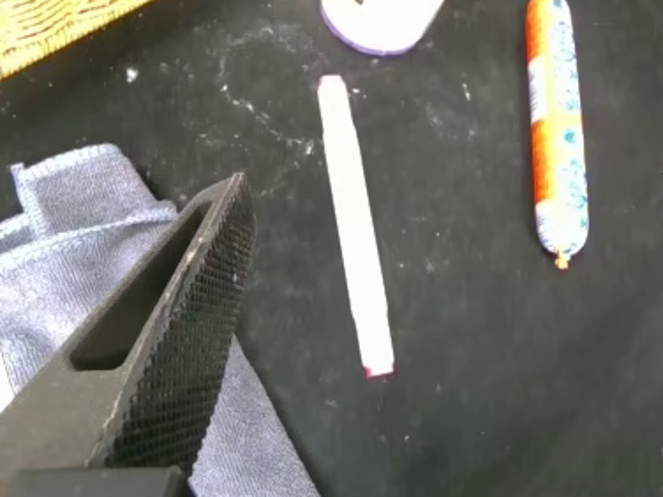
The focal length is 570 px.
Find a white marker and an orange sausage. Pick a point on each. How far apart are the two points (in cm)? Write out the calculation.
White marker: pixel (350, 224), depth ≈ 28.0 cm
Orange sausage: pixel (556, 118), depth ≈ 31.9 cm
Difference in the image plane ≈ 12.5 cm
Depth difference = 31.9 - 28.0 = 3.9 cm
Distance = √(difference in the image plane² + depth difference²) = √(12.5² + 3.9²) = 13.1 cm
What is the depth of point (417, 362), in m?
0.28
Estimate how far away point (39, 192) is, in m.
0.23
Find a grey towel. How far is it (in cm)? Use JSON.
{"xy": [41, 279], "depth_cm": 20.9}
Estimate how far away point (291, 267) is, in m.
0.27
